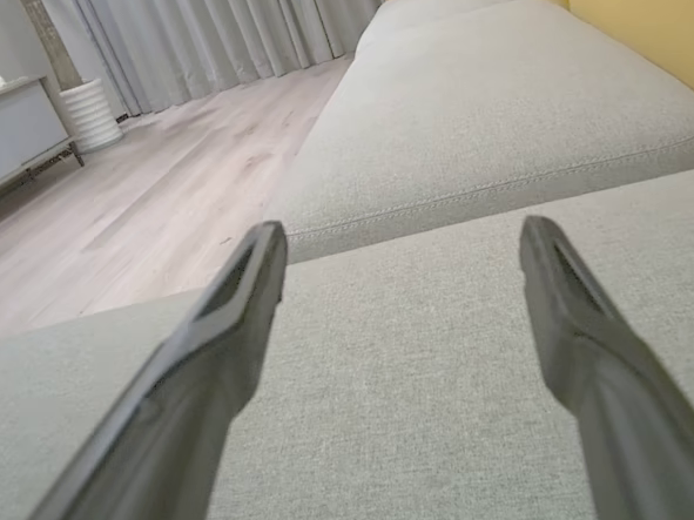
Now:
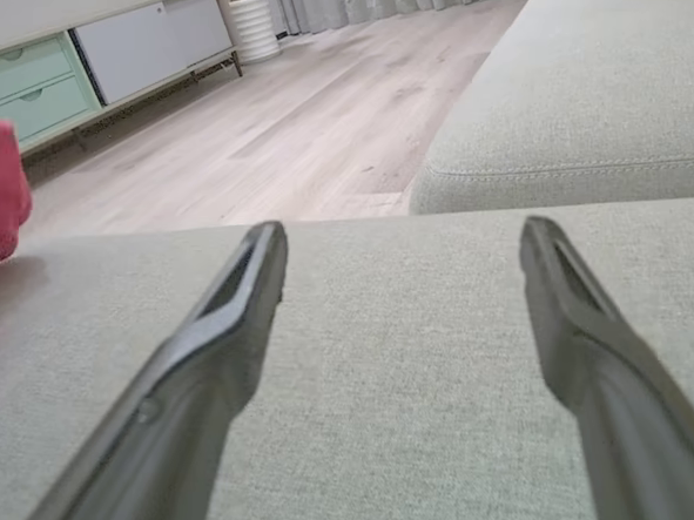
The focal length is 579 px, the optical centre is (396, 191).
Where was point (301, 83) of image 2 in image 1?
[149, 165]
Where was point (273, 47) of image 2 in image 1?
[114, 132]
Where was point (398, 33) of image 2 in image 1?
[242, 103]
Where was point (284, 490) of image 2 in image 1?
hidden
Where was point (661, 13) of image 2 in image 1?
[440, 78]
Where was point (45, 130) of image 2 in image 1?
out of view
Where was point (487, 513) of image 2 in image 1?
[283, 452]
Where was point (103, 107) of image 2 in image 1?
out of view
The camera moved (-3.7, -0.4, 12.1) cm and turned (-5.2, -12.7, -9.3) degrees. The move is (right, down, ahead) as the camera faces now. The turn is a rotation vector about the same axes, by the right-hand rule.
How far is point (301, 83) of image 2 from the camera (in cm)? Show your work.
Same point in image 1: (149, 165)
Lens distortion: small
Corrected for the turn = (149, 165) rotated by (5.2, 12.7, 9.3) degrees = (298, 88)
Disparity in y = 88 - 83 = 5 px, too small to triangulate
Depth by eye: about 255.6 cm
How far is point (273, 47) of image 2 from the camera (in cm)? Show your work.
Same point in image 1: (114, 132)
Lens distortion: small
Corrected for the turn = (114, 132) rotated by (5.2, 12.7, 9.3) degrees = (272, 52)
Disparity in y = 52 - 47 = 5 px, too small to triangulate
Depth by eye: about 332.3 cm
